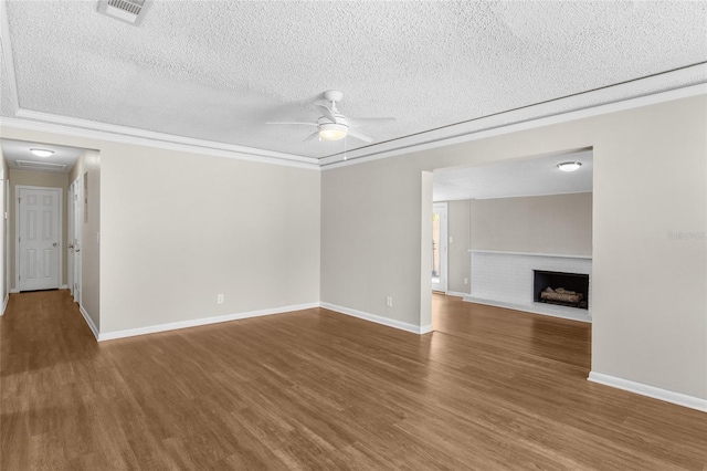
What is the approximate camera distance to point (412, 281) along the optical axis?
16.2ft

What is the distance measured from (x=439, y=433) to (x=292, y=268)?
4.03m

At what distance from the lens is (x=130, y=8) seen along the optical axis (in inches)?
78.9

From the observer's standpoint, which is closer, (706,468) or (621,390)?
(706,468)

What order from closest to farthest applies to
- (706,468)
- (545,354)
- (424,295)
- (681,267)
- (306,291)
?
(706,468), (681,267), (545,354), (424,295), (306,291)

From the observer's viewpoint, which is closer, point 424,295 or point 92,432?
point 92,432

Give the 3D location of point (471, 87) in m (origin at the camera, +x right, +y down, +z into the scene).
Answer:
(0.99, -1.24, 3.10)

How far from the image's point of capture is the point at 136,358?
374cm

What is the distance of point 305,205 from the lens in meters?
6.21

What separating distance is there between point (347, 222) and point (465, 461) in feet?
13.5

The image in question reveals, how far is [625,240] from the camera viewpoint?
314 centimetres

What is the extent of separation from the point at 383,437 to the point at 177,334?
130 inches

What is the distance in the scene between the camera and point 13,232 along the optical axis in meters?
7.24

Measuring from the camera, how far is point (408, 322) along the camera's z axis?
4.95 meters

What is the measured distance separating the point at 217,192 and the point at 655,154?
492 cm

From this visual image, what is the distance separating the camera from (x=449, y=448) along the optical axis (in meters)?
2.24

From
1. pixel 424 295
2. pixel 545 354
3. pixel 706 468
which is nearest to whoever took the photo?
pixel 706 468

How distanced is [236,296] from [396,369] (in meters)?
2.90

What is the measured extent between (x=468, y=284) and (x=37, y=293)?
28.3 ft

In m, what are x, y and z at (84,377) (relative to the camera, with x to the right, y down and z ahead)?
(-2.37, 1.25, 3.27)

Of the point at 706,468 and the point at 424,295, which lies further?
the point at 424,295

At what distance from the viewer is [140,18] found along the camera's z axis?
2094 millimetres

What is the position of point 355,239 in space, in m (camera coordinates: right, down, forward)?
(0.03, 0.06, 5.75)
